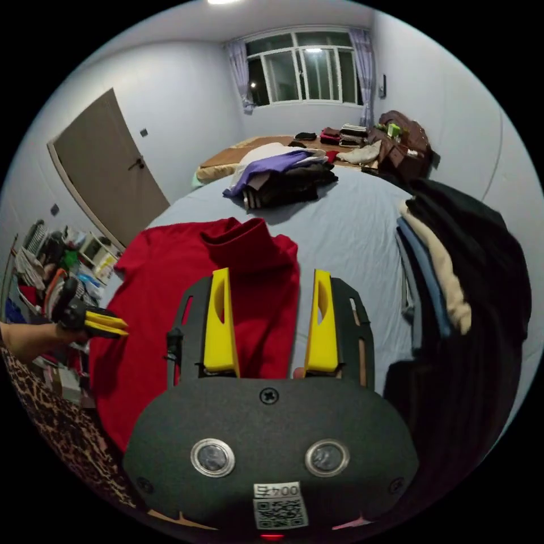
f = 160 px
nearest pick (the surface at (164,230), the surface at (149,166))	surface at (164,230)
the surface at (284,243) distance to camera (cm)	32.4
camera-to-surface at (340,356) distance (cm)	6.4
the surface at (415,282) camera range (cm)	23.1
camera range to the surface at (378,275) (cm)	28.9
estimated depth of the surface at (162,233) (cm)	45.3
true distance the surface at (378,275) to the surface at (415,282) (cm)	8.0
